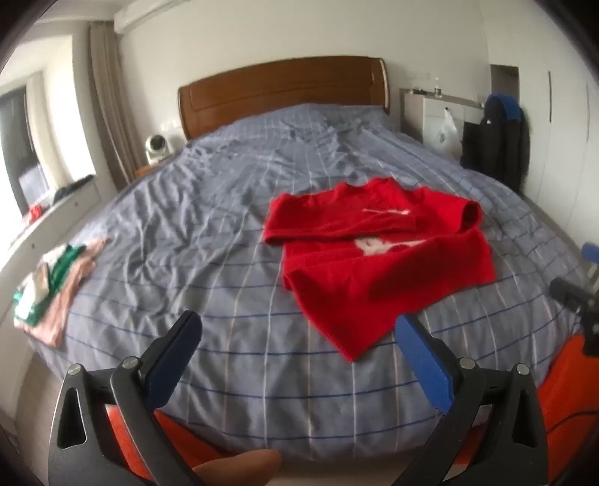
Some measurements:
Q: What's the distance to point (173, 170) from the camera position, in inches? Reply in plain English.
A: From the viewpoint of this photo, point (173, 170) is 38.1 in away.
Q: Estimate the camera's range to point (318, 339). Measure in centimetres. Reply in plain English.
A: The range from the camera to point (318, 339) is 22.0 cm.
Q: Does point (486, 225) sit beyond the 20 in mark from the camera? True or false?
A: False.
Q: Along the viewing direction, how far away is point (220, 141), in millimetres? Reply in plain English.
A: Point (220, 141) sits 1311 mm from the camera.
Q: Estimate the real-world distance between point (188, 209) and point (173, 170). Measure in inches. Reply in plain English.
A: The distance separating point (188, 209) and point (173, 170) is roughly 23.8 in.
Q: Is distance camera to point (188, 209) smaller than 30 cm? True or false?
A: False.
